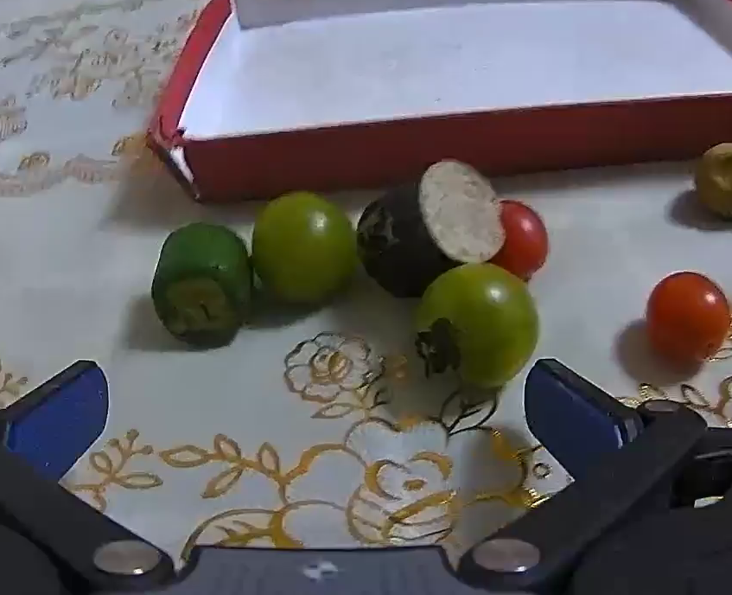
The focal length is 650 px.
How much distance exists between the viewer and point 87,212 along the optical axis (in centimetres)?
25.2

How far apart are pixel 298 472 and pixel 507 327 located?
66mm

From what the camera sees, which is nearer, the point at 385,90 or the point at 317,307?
the point at 317,307

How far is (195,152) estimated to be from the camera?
223 mm

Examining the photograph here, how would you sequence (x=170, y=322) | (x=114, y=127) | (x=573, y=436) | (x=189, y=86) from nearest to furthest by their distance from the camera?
(x=573, y=436)
(x=170, y=322)
(x=189, y=86)
(x=114, y=127)

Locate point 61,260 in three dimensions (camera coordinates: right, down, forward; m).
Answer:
(-0.117, -0.012, 0.230)

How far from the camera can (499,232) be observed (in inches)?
7.60

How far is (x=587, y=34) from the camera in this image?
13.39 inches

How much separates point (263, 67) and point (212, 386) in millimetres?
210

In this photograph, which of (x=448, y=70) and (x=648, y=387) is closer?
(x=648, y=387)

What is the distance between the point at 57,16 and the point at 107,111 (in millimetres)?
225

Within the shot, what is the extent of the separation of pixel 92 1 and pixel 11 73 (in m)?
0.138

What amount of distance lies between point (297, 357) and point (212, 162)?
3.25 inches

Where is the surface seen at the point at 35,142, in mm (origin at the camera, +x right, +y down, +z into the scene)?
(-172, -78, 300)

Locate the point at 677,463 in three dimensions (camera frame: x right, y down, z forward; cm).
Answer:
(4.4, 2.5, 8.3)

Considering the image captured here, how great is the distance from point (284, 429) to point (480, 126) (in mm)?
127

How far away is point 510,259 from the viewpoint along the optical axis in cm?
20.0

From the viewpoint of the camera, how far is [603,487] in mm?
78

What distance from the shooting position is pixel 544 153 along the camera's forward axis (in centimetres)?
24.2

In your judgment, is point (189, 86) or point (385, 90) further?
point (385, 90)

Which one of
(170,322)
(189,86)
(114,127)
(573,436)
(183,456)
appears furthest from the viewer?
(114,127)

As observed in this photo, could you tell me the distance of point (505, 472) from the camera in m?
0.159

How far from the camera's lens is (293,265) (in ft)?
0.636
